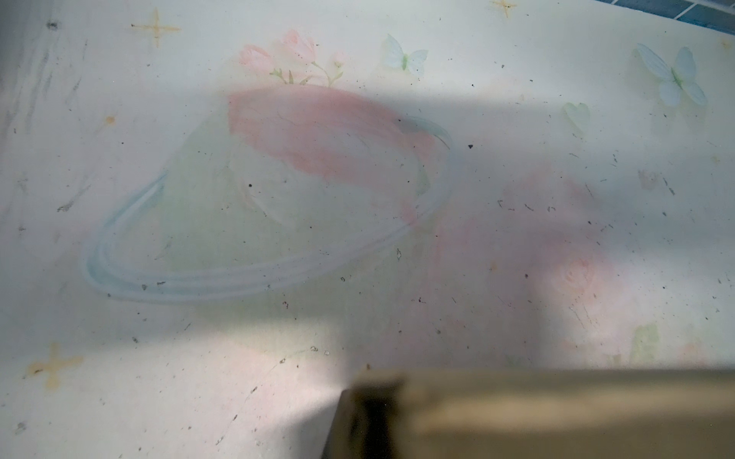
camera view, up or down, to get the fingers pointed at the yellow cross at pixel <157, 27>
=> up
lateral offset of the yellow cross at pixel <157, 27> from the gripper fingers (cm)?
=> left by 14.6 cm
Robot self-check: advance 30 cm in gripper direction; still short of the yellow cross at pixel <157, 27>?
=> no
